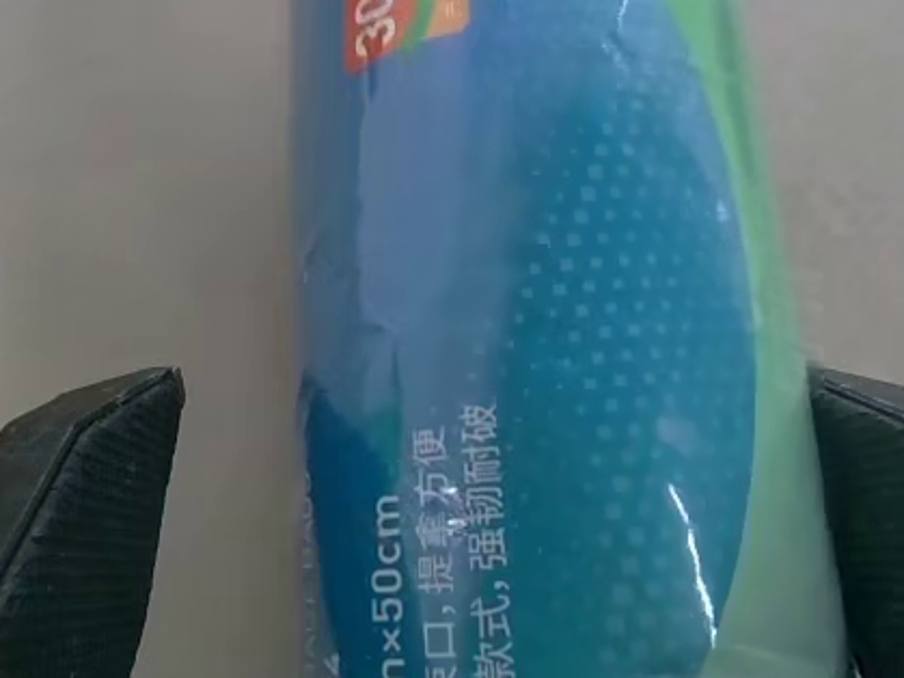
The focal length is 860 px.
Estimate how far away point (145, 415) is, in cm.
8.7
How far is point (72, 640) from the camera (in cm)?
6.9
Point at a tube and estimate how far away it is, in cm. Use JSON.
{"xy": [551, 383], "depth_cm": 7.3}
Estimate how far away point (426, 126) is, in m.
0.08
